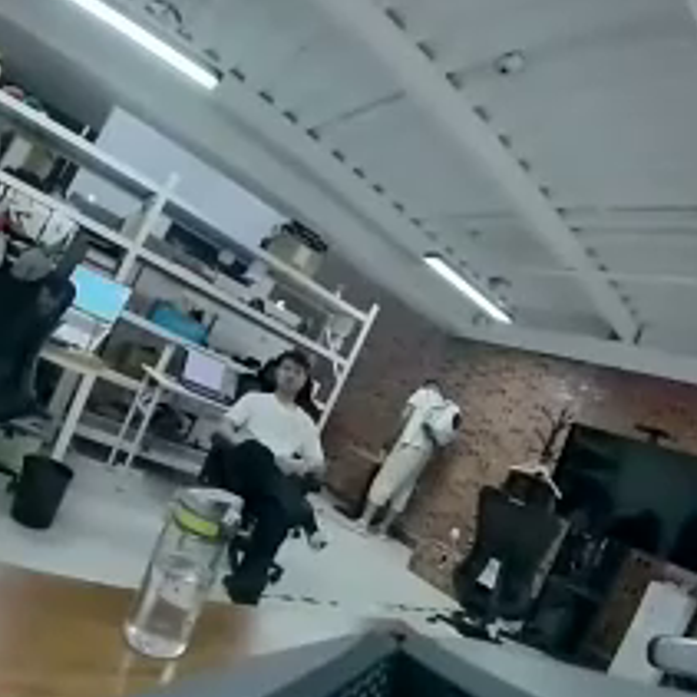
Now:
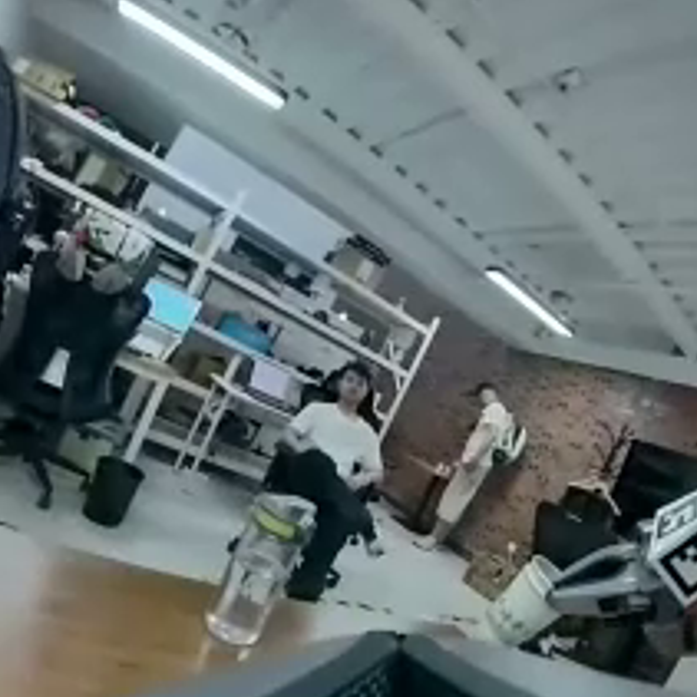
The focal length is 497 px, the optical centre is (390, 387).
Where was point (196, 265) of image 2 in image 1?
[126, 252]
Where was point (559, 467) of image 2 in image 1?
[500, 452]
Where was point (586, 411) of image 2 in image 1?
[525, 396]
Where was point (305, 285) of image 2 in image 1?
[240, 272]
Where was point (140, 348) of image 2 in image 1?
[65, 339]
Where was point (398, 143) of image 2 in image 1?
[335, 127]
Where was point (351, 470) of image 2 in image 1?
[291, 461]
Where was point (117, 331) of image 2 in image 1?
[40, 321]
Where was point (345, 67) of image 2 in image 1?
[282, 47]
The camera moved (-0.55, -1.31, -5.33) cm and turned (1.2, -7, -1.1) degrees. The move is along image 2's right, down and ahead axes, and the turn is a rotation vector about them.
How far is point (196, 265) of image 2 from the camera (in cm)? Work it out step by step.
Same point in image 1: (126, 252)
Lens distortion: too large to triangulate
Depth ≈ 330.5 cm
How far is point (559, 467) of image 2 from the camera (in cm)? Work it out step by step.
Same point in image 1: (500, 452)
Lens distortion: small
Corrected for the turn = (500, 452) rotated by (-1.2, 7, 1.1) degrees = (565, 468)
Shift in x = 565 − 559 = 6 px, too small to triangulate
Depth ≈ 440.5 cm
